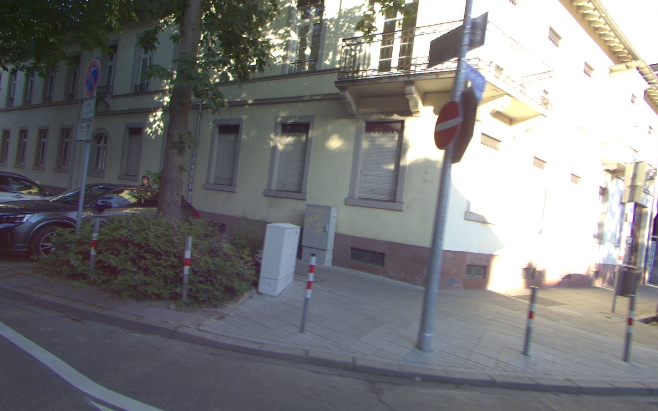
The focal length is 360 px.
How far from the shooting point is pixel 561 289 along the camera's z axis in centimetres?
1133

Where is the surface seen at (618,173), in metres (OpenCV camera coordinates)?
(11.12, -1.19, 13.92)

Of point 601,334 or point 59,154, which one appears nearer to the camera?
point 601,334

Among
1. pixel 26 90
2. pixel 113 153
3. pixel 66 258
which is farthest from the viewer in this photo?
pixel 26 90

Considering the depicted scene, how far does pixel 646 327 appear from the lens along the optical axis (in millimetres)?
7510

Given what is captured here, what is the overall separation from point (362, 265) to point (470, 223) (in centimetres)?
273

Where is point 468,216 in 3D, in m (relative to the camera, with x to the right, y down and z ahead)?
(3.25, 0.25, 8.39)

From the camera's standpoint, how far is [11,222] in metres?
6.01

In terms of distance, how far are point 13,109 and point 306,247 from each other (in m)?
22.5

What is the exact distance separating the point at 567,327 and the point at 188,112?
761cm

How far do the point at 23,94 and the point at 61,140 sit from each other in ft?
19.4

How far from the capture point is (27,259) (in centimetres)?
670

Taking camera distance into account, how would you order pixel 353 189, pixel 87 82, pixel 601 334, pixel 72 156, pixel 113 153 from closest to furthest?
1. pixel 87 82
2. pixel 601 334
3. pixel 353 189
4. pixel 113 153
5. pixel 72 156

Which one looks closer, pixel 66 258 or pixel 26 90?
pixel 66 258

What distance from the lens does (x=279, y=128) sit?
34.5 ft

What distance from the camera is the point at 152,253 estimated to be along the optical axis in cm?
505

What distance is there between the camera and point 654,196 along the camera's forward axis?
1787cm

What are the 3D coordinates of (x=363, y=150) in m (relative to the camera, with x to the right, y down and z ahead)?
(0.87, -1.34, 9.13)

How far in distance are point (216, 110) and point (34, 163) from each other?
63.6 ft

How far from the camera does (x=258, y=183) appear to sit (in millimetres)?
10729

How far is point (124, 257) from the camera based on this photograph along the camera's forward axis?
5.33 m

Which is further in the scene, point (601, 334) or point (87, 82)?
point (601, 334)

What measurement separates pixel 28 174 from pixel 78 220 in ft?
61.2
